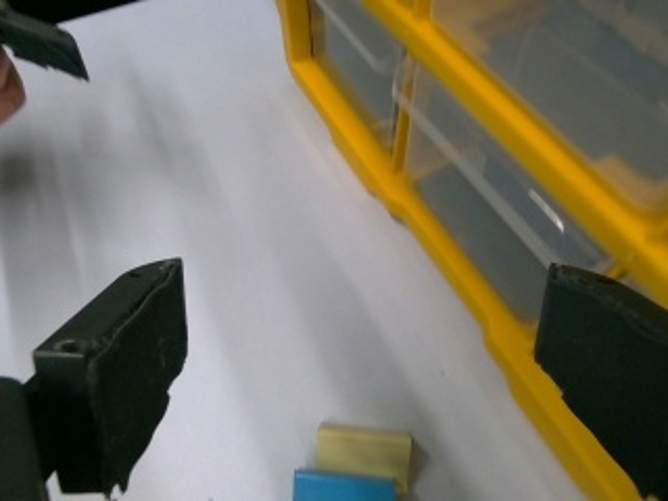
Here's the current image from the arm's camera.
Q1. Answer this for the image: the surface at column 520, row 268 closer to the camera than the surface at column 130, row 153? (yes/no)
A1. Yes.

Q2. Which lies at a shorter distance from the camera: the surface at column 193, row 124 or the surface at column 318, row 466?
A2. The surface at column 318, row 466.

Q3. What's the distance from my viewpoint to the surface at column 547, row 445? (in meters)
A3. Roughly 0.211 m.

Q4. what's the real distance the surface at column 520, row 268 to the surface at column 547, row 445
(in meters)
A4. Roughly 0.086 m.

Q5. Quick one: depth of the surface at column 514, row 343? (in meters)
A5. Roughly 0.214 m.

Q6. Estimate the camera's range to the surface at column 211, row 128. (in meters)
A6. Roughly 0.328 m.

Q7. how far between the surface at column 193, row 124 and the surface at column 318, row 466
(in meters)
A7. Roughly 0.248 m.

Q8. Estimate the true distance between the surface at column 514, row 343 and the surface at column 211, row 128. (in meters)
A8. Roughly 0.246 m.

